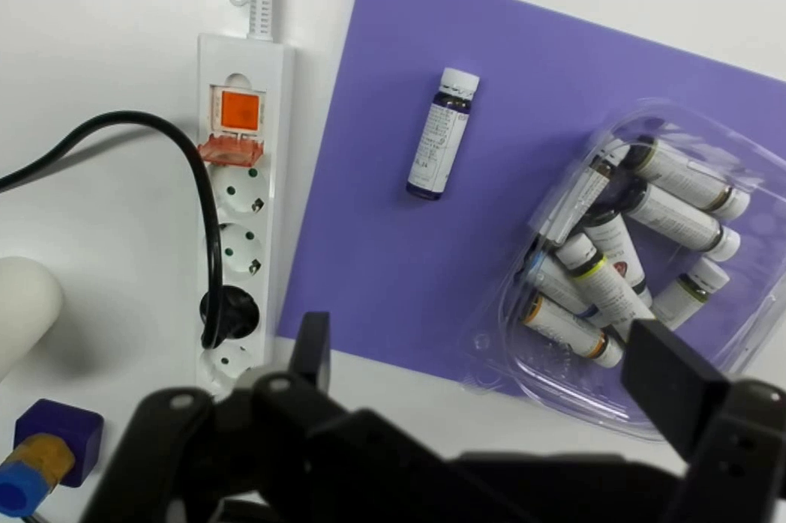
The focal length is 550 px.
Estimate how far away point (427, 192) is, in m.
0.348
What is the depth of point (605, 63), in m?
0.336
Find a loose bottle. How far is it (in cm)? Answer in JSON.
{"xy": [441, 138], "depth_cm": 33.4}
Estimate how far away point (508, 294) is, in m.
0.388
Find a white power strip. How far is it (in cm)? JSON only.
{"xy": [243, 202], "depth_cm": 34.8}
